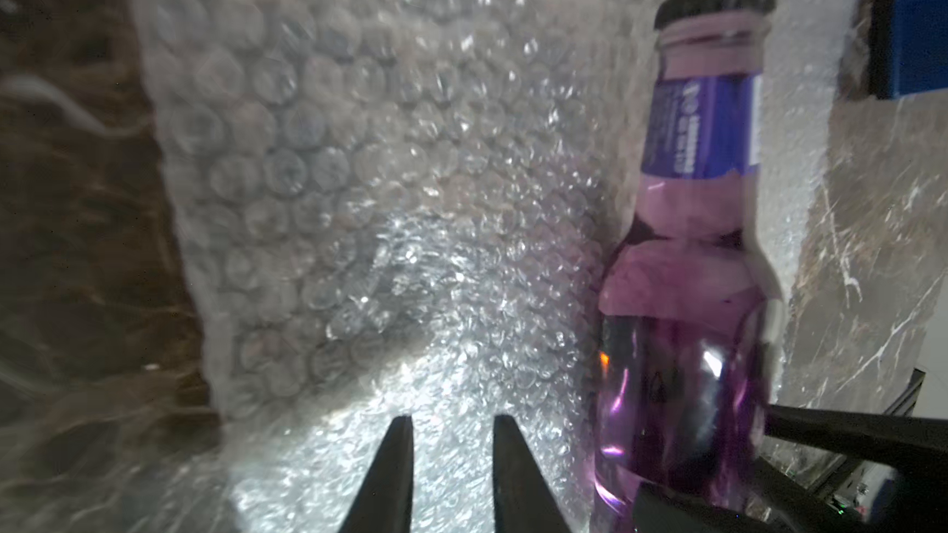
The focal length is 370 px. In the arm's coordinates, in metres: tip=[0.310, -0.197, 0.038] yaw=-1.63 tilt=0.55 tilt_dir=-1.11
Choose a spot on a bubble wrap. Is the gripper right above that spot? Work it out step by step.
Bubble wrap: pixel (403, 67)
Where the gripper would land: (413, 382)
Gap right in the image ≈ -0.002 m
Gap up in the image ≈ 0.087 m
Image right, in the arm's axes = (cos(yaw), sin(yaw)) = (cos(-1.63), sin(-1.63)) = (-0.059, -0.998)
Image up, in the arm's axes = (-sin(yaw), cos(yaw)) = (0.998, -0.059)
Move = gap right × image right + gap up × image up = -0.002 × (-0.059, -0.998) + 0.087 × (0.998, -0.059) = (0.087, -0.003) m
Target = tip + move = (0.310, -0.197) + (0.087, -0.003) = (0.397, -0.200) m
Distance to move = √(0.087² + (-0.003)²) = 0.087 m
Lined up (within 0.02 m)? 0.087 ≥ 0.02, so no
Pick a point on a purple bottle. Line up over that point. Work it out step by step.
Purple bottle: pixel (688, 284)
Where the gripper would land: (413, 382)
Gap right in the image ≈ 0.072 m
Gap up in the image ≈ 0.030 m
Image right, in the arm's axes = (cos(yaw), sin(yaw)) = (cos(-1.63), sin(-1.63)) = (-0.059, -0.998)
Image up, in the arm's axes = (-sin(yaw), cos(yaw)) = (0.998, -0.059)
Move = gap right × image right + gap up × image up = 0.072 × (-0.059, -0.998) + 0.030 × (0.998, -0.059) = (0.026, -0.074) m
Target = tip + move = (0.310, -0.197) + (0.026, -0.074) = (0.336, -0.271) m
Distance to move = √(0.026² + (-0.074)²) = 0.078 m
Lined up to begin with (within 0.02 m)? 0.078 ≥ 0.02, so no
